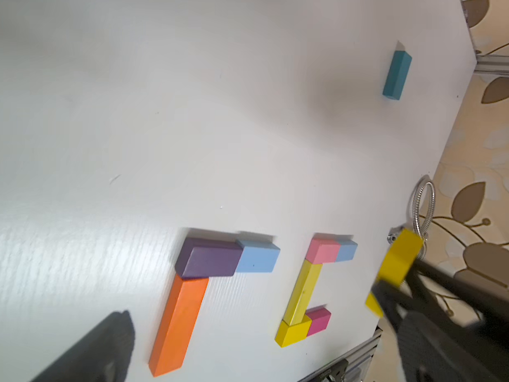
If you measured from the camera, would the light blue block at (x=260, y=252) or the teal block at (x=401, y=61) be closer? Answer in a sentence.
Comparing how far the light blue block at (x=260, y=252) and the teal block at (x=401, y=61) are from the camera, the nearer is the light blue block.
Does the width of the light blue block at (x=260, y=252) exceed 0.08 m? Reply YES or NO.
NO.
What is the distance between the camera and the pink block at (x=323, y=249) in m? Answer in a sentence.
The estimated depth of the pink block at (x=323, y=249) from the camera is 0.385 m.
